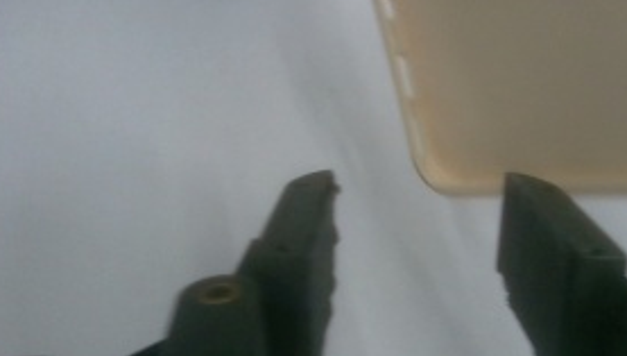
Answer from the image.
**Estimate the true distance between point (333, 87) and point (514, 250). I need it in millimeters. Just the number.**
147

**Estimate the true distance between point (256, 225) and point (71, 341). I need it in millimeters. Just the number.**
72

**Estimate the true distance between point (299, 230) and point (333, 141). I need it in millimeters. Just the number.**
130

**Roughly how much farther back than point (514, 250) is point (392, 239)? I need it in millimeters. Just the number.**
101

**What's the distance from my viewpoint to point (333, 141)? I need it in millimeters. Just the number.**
210

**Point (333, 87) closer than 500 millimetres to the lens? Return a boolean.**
True

